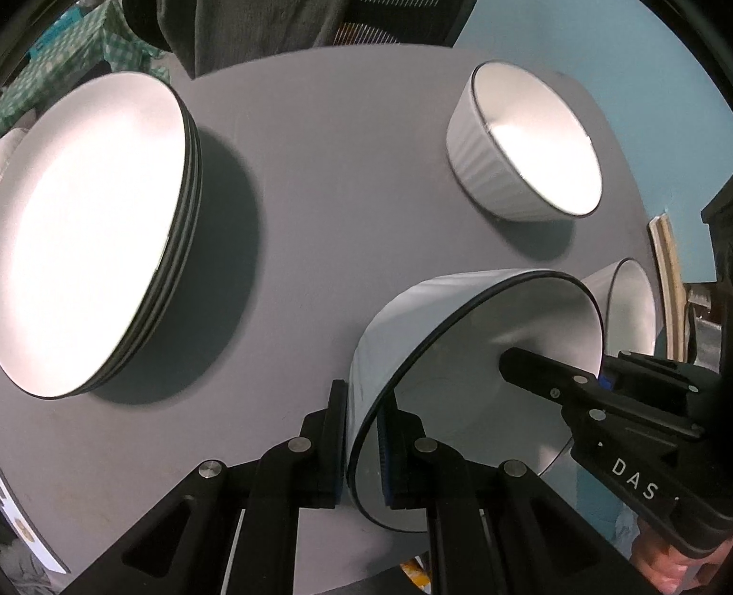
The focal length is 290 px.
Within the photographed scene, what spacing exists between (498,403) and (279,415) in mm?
114

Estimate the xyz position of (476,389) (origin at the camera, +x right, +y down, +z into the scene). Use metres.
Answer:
(0.057, 0.047, 0.138)

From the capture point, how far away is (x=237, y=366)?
5.00 inches

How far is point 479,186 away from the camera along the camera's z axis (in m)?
0.147

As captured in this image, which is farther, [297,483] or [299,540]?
[299,540]

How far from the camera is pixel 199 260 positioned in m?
0.125

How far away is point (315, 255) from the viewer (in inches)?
5.52

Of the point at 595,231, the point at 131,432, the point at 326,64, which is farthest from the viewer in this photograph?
the point at 595,231

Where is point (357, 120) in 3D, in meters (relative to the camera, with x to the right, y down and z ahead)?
(-0.005, -0.106, 0.151)

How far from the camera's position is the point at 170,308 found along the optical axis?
0.120m

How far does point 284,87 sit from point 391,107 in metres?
0.069

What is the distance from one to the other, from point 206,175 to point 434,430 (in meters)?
0.179

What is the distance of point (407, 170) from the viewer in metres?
0.156

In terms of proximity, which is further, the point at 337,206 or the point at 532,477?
the point at 337,206

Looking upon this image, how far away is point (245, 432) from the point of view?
125 millimetres

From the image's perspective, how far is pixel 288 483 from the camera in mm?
58

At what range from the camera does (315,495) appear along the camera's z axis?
6.0 centimetres

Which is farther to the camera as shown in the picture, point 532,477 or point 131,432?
point 131,432

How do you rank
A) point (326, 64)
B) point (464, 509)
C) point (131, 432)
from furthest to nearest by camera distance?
point (326, 64), point (131, 432), point (464, 509)

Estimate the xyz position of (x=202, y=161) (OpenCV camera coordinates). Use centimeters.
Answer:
(-8.8, -7.5, 12.8)

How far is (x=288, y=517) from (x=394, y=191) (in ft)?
0.500

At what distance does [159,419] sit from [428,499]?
13.6cm

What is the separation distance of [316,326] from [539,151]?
17.4 centimetres
